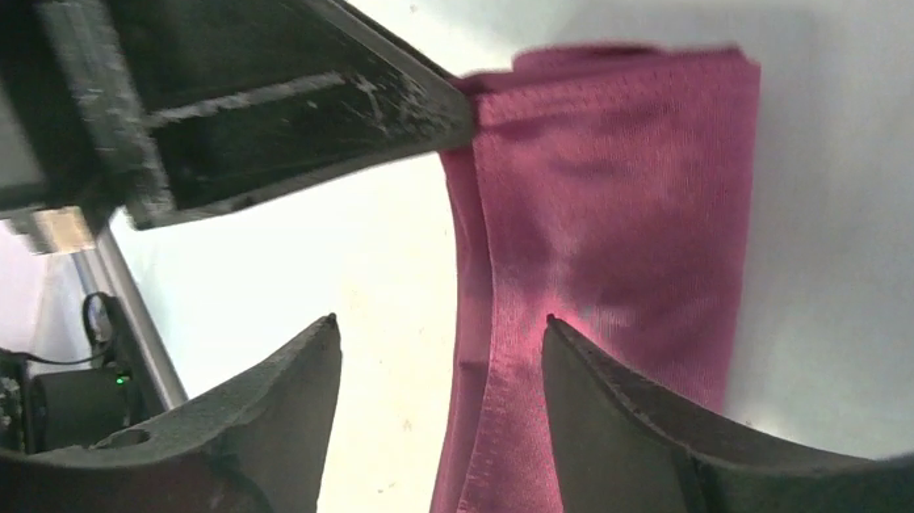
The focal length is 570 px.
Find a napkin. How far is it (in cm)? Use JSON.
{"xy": [621, 211], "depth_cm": 14.9}
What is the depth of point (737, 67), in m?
0.13
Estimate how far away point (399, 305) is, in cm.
24.0
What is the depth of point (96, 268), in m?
0.53
